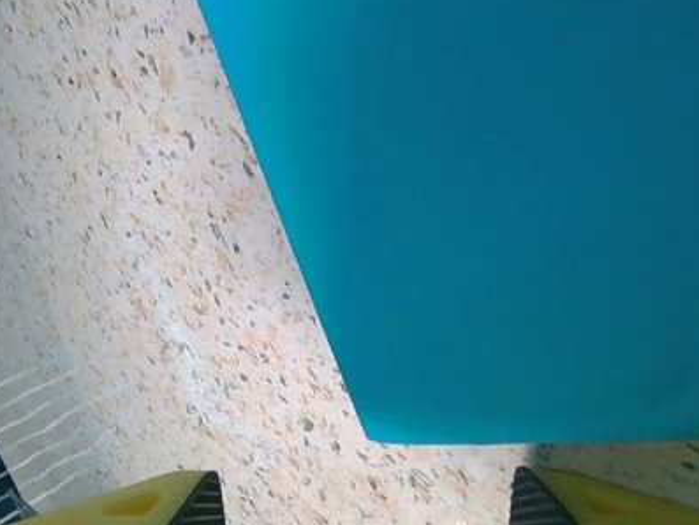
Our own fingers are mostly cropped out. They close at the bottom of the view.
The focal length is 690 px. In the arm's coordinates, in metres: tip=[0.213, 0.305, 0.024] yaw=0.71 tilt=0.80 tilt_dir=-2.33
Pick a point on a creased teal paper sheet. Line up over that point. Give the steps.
Creased teal paper sheet: pixel (576, 80)
Where the gripper would land: (445, 443)
Error right in the picture ~ 0.013 m
Error up in the picture ~ 0.058 m
Picture right, in the arm's axes = (cos(yaw), sin(yaw)) = (cos(0.71), sin(0.71)) = (0.758, 0.652)
Picture up, in the arm's axes = (-sin(yaw), cos(yaw)) = (-0.652, 0.758)
Move = error right * picture right + error up * picture up = 0.013 * (0.758, 0.652) + 0.058 * (-0.652, 0.758) = (-0.028, 0.052) m
Target = tip + move = (0.213, 0.305) + (-0.028, 0.052) = (0.185, 0.357) m
Distance to move = sqrt((-0.028)**2 + 0.052**2) = 0.059 m
Already lined up (within 0.02 m)? 0.059 >= 0.02, so no
